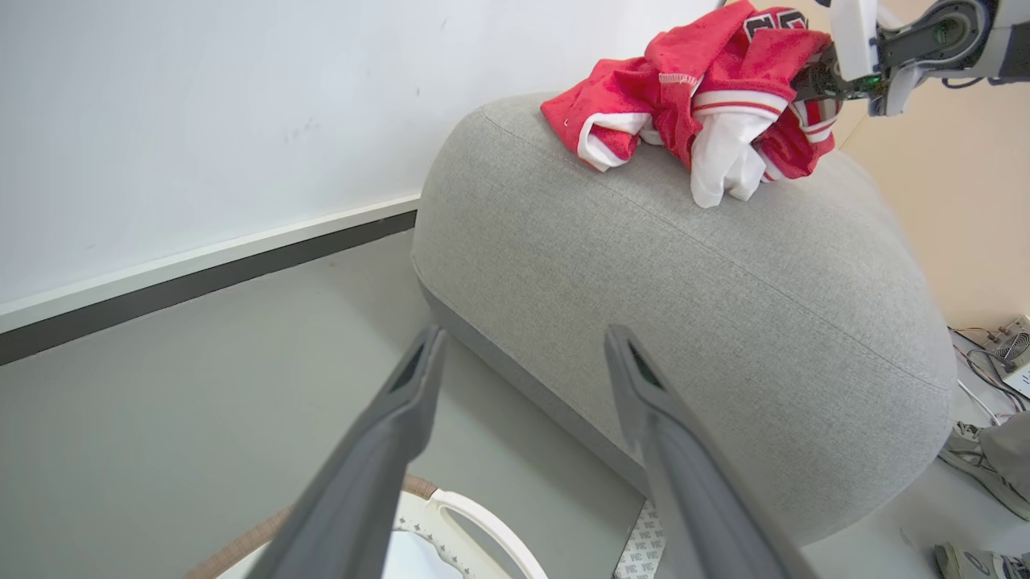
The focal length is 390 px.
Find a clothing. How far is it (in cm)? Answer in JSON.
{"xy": [695, 97], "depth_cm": 32.1}
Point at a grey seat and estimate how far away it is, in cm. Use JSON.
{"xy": [767, 292], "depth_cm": 31.0}
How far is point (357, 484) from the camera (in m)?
0.063
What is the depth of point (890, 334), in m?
0.294
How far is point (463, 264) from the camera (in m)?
0.443
